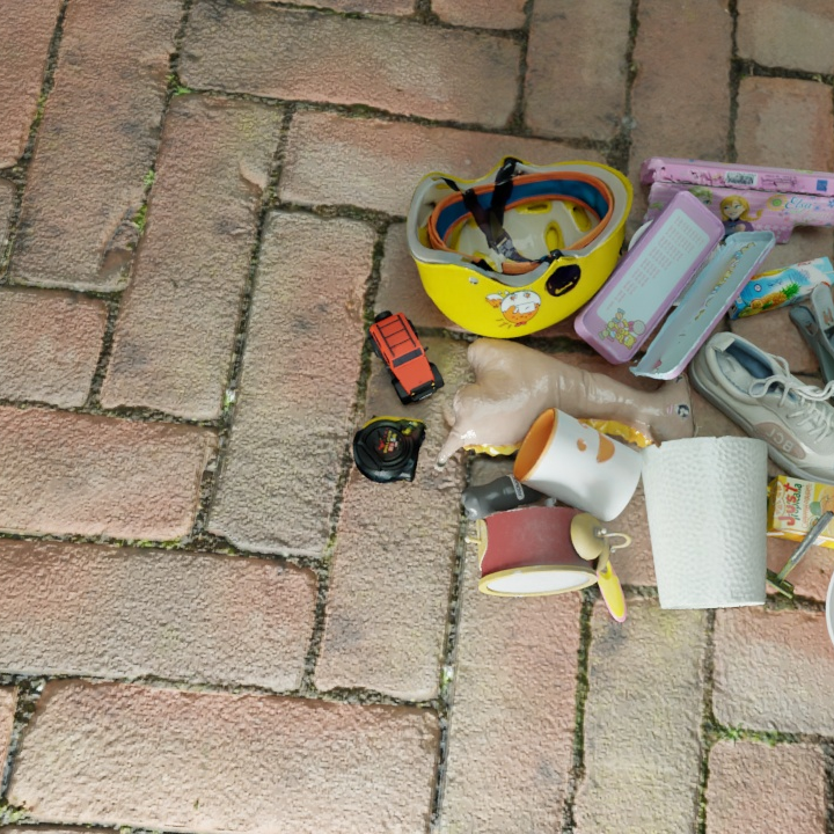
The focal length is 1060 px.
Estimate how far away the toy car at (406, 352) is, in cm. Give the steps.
Opposite edges: (382, 312), (426, 398)
Actual span ≈ 10.3 cm
Apparent span = sqrt((426 - 382)^2 + (398 - 312)^2) = 97 px
Depth = focal length * actual span / apparent span = 1060 * 10.3 / 97 = 112.6 cm
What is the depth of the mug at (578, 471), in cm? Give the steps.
Opposite edges: (524, 438), (634, 493)
Actual span ≈ 12.4 cm
Apparent span = sqrt((634 - 524)^2 + (493 - 438)^2) = 123 px
Depth = focal length * actual span / apparent span = 1060 * 12.4 / 123 = 106.9 cm
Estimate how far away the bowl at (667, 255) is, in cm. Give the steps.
Opposite edges: (696, 224), (627, 298)
Actual span ≈ 11.6 cm
Apparent span = sqrt((696 - 627)^2 + (298 - 224)^2) = 101 px
Depth = focal length * actual span / apparent span = 1060 * 11.6 / 101 = 121.7 cm
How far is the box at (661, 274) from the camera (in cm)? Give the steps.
Opposite edges: (717, 217), (608, 362)
Actual span ≈ 19.4 cm
Apparent span = sqrt((717 - 608)^2 + (362 - 217)^2) = 181 px
Depth = focal length * actual span / apparent span = 1060 * 19.4 / 181 = 113.6 cm
